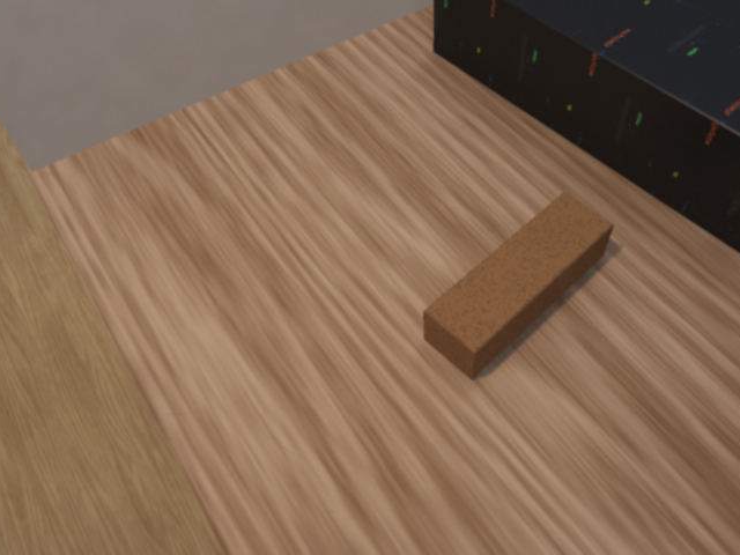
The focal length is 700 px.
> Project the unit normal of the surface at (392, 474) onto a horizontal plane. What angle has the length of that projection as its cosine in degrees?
90 deg.
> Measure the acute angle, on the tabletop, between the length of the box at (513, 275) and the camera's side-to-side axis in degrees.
43 deg.
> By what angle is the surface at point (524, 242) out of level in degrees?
0 deg.
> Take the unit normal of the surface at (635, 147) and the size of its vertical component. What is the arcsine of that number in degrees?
0 deg.
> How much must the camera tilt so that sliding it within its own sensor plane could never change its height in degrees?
36 deg.
